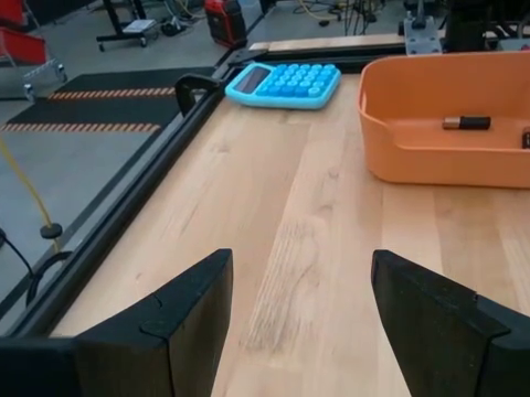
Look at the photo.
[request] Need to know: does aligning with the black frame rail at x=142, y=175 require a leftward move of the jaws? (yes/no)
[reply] yes
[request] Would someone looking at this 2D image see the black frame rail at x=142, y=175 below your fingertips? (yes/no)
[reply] No.
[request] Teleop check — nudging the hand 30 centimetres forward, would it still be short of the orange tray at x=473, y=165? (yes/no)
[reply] no
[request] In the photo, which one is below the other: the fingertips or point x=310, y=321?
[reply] Point x=310, y=321 appears below the fingertips in the photo.
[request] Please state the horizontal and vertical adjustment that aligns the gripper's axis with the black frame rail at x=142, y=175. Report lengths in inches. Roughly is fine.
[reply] It's 6 inches left and 2 inches down.
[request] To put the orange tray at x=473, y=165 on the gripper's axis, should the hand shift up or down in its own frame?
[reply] Go down.
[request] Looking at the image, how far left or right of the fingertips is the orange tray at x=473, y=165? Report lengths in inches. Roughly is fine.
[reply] Approximately 6 inches right.
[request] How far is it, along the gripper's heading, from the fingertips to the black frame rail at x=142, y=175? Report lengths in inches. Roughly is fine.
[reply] About 12 inches along the axis.
